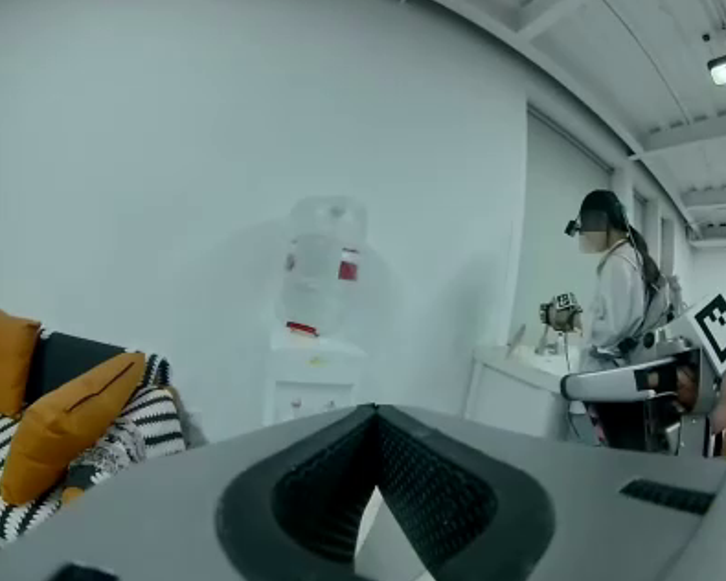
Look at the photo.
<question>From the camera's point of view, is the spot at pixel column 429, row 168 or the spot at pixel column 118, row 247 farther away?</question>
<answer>The spot at pixel column 429, row 168.</answer>
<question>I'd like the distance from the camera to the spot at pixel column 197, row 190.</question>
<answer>97 cm.</answer>
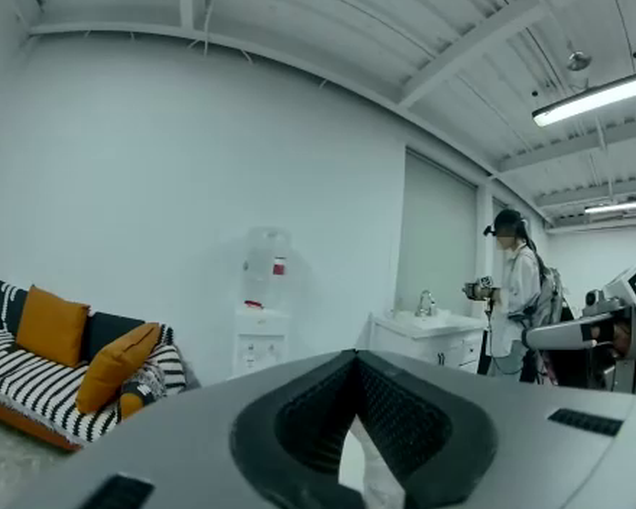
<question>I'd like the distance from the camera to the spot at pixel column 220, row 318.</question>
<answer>140 cm.</answer>
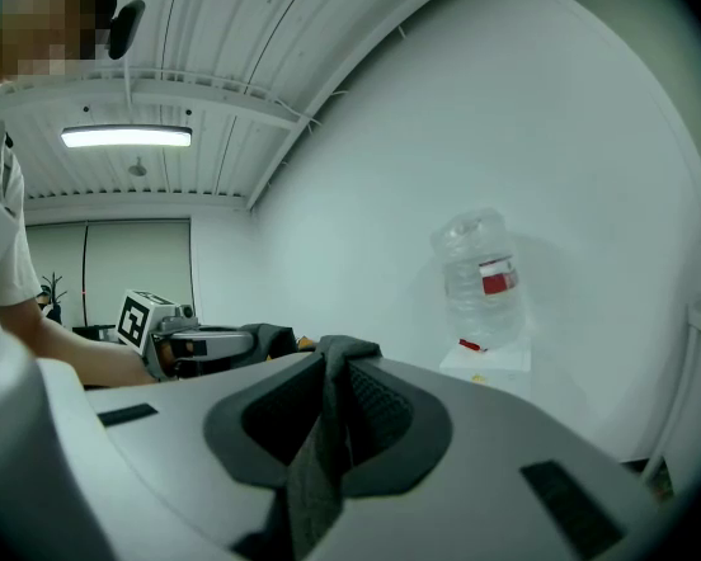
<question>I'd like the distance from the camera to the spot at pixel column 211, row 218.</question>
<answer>249 cm.</answer>
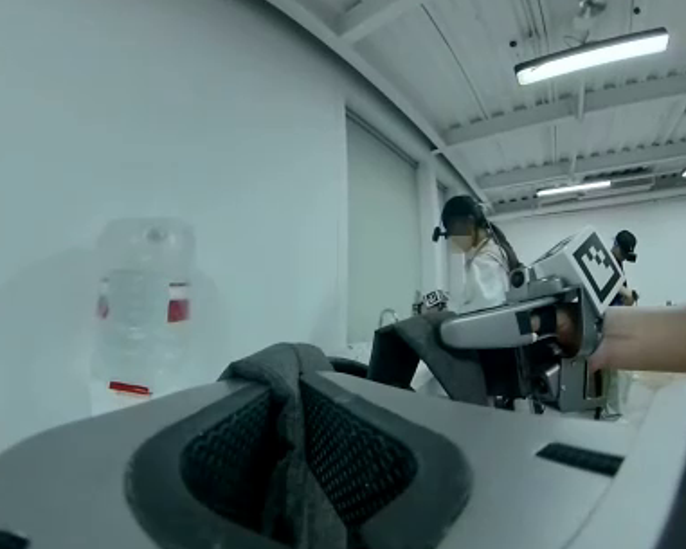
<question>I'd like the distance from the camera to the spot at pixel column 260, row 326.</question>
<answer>115 cm.</answer>
